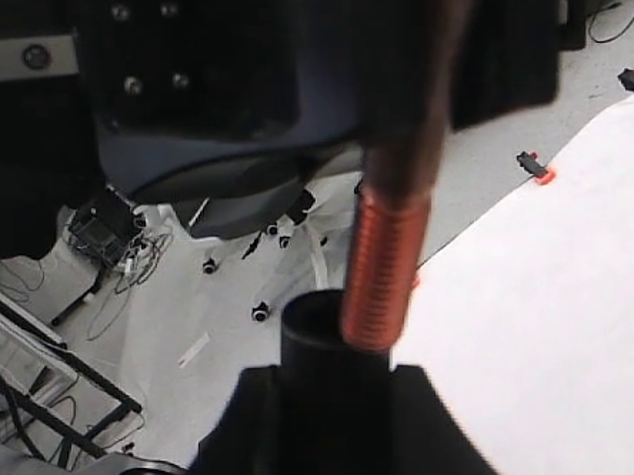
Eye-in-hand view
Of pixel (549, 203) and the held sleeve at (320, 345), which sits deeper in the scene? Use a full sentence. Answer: In terms of distance to the camera, between pixel (549, 203) and the held sleeve at (320, 345) the larger belongs to pixel (549, 203).
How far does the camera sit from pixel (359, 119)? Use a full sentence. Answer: In camera coordinates, pixel (359, 119) has a depth of 8.0cm.
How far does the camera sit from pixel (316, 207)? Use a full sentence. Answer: Pixel (316, 207) has a depth from the camera of 273.7cm.
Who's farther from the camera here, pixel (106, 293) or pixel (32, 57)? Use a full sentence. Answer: Measured from the camera, the farther of pixel (106, 293) and pixel (32, 57) is pixel (106, 293).
